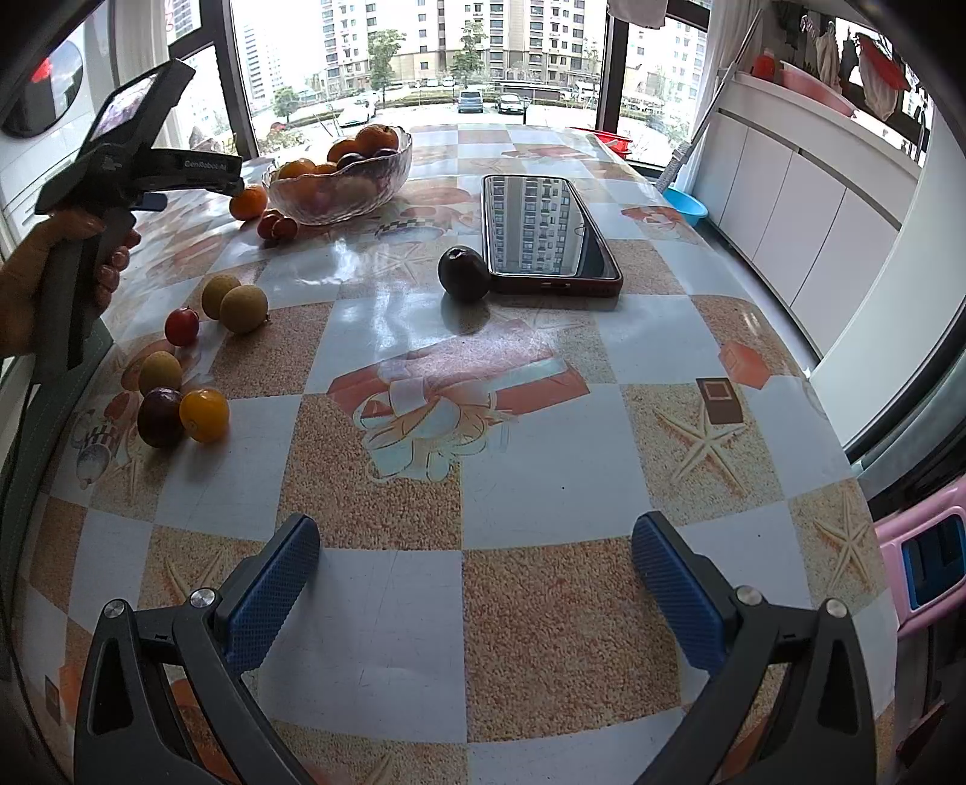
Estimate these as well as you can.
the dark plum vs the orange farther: The orange.
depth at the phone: 0.206 m.
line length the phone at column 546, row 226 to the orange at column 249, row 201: 0.259 m.
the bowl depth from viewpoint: 0.216 m.
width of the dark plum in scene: 0.023 m.
